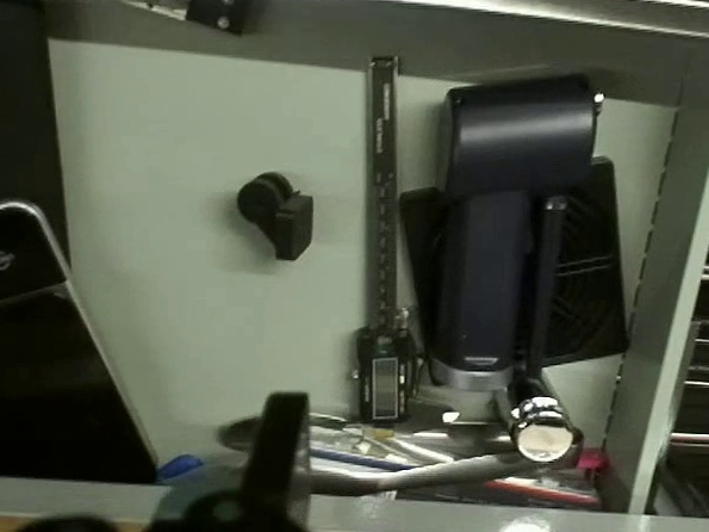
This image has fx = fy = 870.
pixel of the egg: Egg not found.
